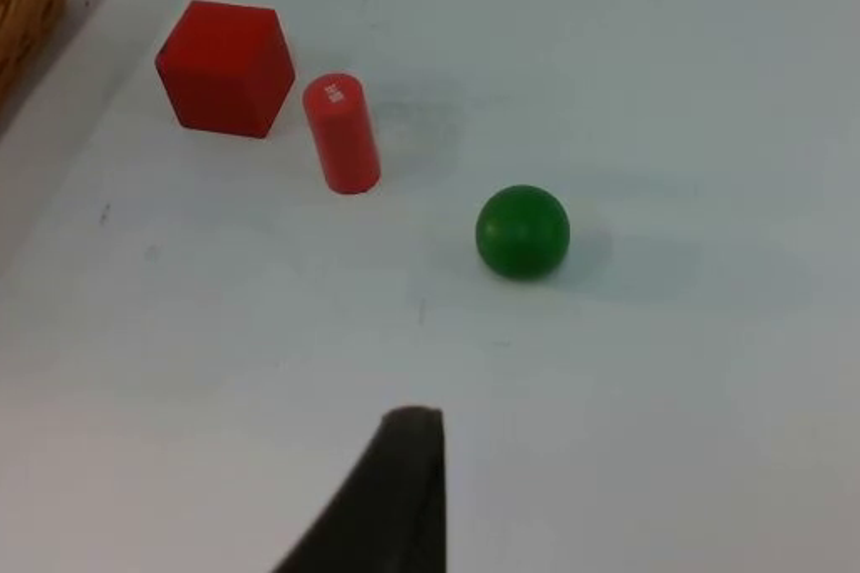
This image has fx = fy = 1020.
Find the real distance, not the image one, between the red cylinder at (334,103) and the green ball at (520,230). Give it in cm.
Approximately 10.5 centimeters.
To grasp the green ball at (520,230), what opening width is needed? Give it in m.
Roughly 0.042 meters.
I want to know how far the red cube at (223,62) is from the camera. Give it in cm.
51.1 centimeters from the camera.
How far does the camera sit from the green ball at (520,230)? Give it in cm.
I'd estimate 45.3 centimeters.
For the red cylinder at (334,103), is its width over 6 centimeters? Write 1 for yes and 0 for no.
0
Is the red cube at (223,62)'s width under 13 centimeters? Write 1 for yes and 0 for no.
1
